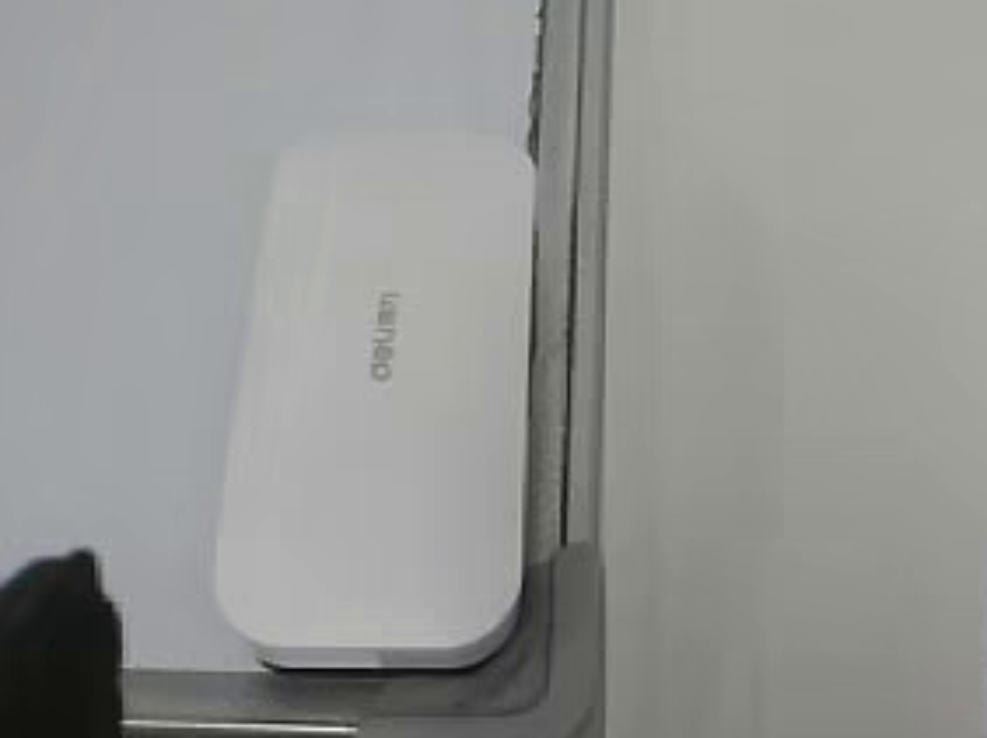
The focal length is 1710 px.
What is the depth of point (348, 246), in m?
0.385
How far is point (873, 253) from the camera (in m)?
0.411
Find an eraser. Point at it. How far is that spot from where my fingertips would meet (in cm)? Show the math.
Where the fingertips would meet: pixel (551, 666), depth ≈ 12.1 cm
Eraser: pixel (379, 403), depth ≈ 35.2 cm
Forward = object depth - fingertip depth = 35.2 - 12.1 = 23.1 cm
Right of the fingertips ≈ -3.8 cm
Down from the fingertips ≈ -0.5 cm
Distance = √(forward² + right² + down²) = √(23.1² + (-3.8)² + (-0.5)²) = 23.4 cm
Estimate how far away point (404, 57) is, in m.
0.446
